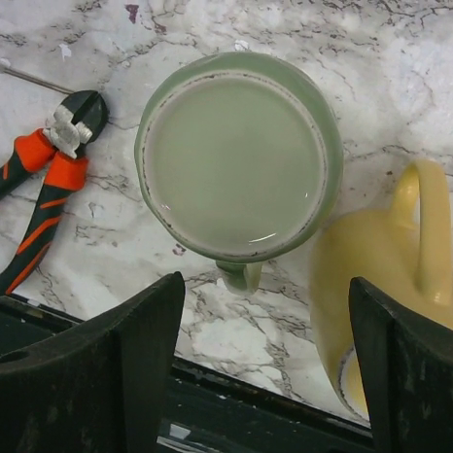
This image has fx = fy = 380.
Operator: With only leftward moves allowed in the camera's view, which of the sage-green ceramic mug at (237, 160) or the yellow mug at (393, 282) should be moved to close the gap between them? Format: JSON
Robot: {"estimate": "the yellow mug"}
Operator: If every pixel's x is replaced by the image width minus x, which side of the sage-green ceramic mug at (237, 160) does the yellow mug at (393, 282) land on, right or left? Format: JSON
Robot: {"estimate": "left"}
